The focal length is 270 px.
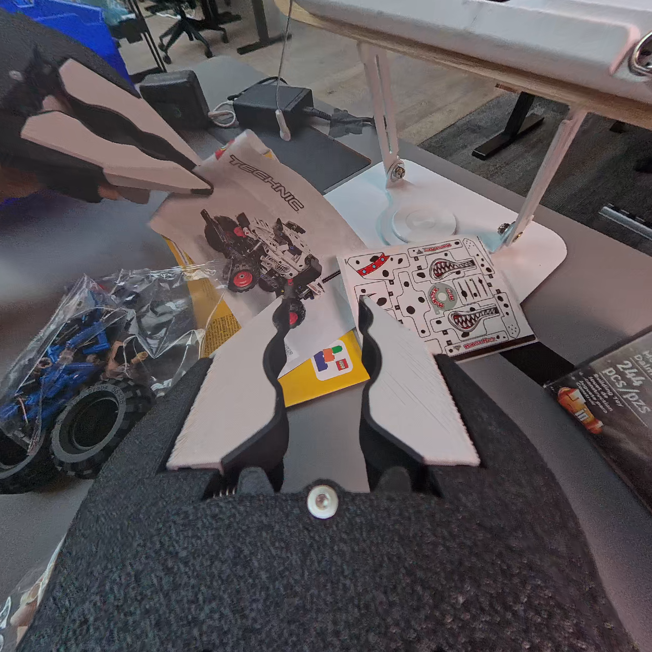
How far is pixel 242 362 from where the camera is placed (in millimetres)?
91

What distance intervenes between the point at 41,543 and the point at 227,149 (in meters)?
0.277

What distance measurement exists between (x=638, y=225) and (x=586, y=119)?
0.964 m

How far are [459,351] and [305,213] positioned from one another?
162 millimetres

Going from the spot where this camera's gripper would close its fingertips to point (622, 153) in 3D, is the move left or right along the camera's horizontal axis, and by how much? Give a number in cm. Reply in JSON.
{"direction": "right", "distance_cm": 154.0}

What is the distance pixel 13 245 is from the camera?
31.7 centimetres

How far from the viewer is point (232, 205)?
0.212 m

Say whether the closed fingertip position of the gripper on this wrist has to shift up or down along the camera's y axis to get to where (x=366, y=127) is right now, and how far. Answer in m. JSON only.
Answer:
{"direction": "up", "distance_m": 0.270}

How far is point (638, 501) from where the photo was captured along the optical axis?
0.157 m

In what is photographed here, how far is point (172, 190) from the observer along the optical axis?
198mm

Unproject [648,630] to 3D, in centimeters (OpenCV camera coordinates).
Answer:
(15.5, 14.7, 13.2)

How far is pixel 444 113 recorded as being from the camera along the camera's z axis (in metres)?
1.735

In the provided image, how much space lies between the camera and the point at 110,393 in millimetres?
171

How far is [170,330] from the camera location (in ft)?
0.665

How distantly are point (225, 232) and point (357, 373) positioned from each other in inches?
6.07

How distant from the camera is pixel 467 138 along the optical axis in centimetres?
158.0

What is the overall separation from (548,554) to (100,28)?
0.580m

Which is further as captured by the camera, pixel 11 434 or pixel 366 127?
pixel 366 127

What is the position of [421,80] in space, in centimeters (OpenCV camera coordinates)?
(69.5, -178.9, 199.5)

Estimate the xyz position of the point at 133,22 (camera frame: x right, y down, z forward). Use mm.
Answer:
(-1259, -1984, 1787)

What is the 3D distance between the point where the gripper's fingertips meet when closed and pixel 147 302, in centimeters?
15.9

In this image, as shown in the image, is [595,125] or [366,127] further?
[595,125]

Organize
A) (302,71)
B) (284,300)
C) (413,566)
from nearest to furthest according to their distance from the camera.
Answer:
(413,566)
(284,300)
(302,71)

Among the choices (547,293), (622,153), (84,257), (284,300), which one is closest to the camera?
(284,300)

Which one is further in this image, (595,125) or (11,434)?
(595,125)

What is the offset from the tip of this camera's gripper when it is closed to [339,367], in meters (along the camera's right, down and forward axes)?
(0.011, 0.047, 0.059)

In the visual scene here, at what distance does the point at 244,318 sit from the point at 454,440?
0.195 metres
